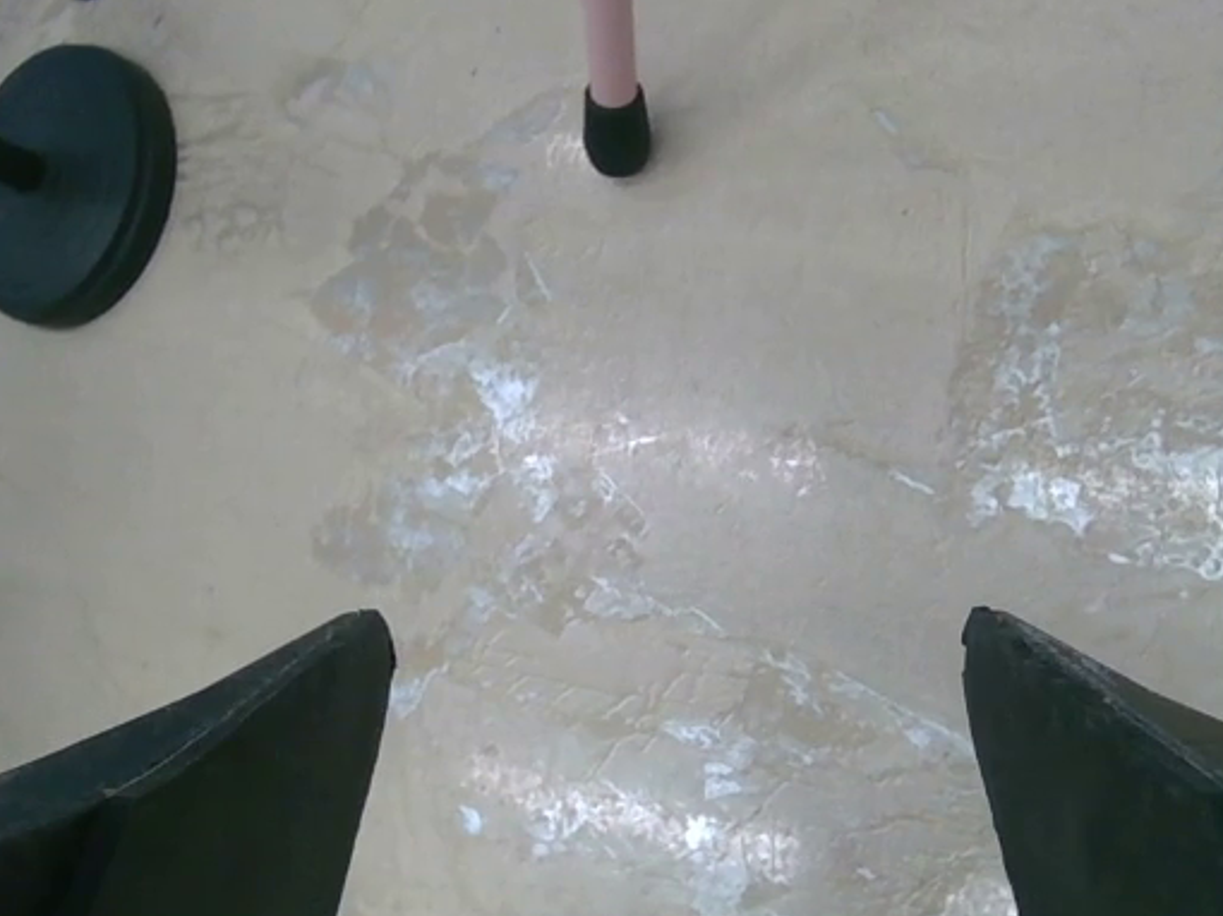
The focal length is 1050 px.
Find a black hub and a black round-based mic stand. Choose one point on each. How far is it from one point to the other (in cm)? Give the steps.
Black hub: at (63, 238), depth: about 40.2 cm
Black round-based mic stand: at (70, 154), depth: about 40.3 cm
Gap in the image plane: about 3.3 cm
Depth gap = 40.3 - 40.2 = 0.1 cm
Total distance = sqrt(gap in the image plane^2 + depth gap^2) = sqrt(3.3^2 + 0.1^2) = 3.3 cm
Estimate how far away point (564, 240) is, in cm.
32.4
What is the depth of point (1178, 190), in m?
0.252
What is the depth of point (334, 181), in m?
0.367
